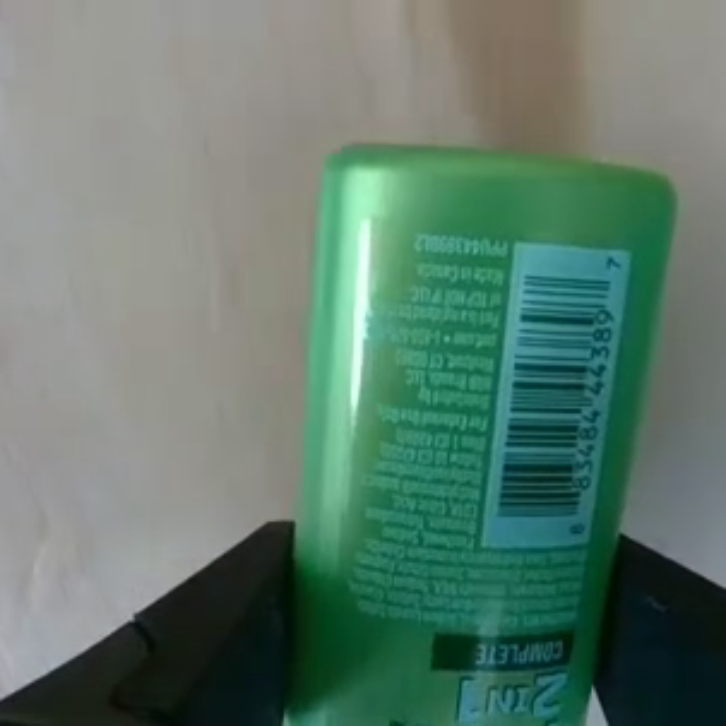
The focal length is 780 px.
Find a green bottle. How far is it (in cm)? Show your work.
Pixel: (479, 481)
Opposite edges: (300, 497), (616, 528)
Apparent span = sqrt((616 - 300)^2 + (528 - 497)^2) = 318 px
Physical span ≈ 3.4 cm
Depth = focal length * physical span / apparent span = 780 * 3.4 / 318 = 8.3 cm
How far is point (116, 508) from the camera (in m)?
0.118
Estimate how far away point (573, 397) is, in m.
0.077
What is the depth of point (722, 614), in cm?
7.7
